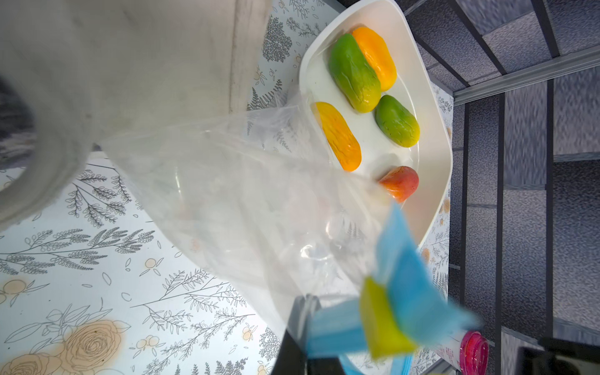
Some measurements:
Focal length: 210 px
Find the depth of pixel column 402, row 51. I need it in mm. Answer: 374 mm
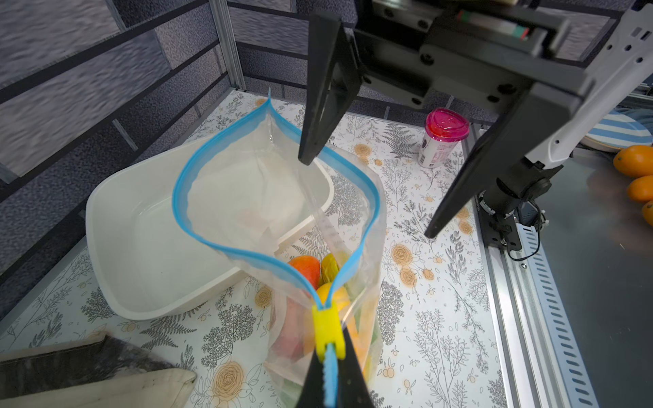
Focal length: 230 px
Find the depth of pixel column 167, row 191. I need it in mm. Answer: 456 mm
